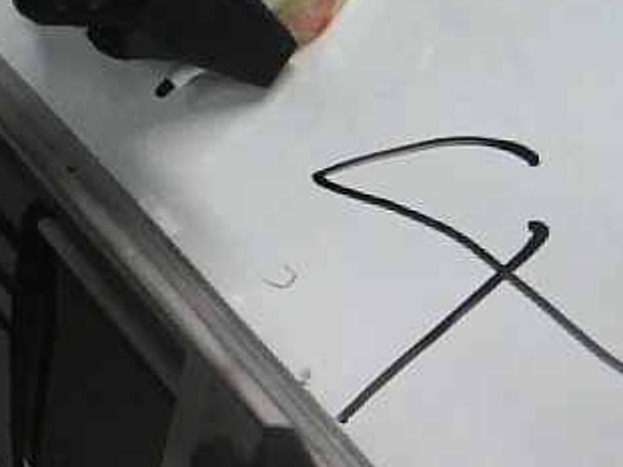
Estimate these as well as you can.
Prompt: Distance of the spot at 571,137 from the lens? In meters, please. A rough figure will do. Leave out the unit.
Response: 0.33

Prompt: Check if the spot at 201,137 is closer to camera than the spot at 67,433.
Response: Yep

Prompt: how far between the spot at 257,387 and the spot at 67,433
In meters, please. A rough figure will do. Leave out the unit.
Response: 0.35

Prompt: Let me check the distance from the spot at 201,137 to the spot at 243,295. In meters, please. A rough figure will do. Leave out the unit.
Response: 0.07

Prompt: Please tell me the depth of the spot at 607,325 as seen from the camera. In meters, please. A rough figure will do. Leave out the unit.
Response: 0.30

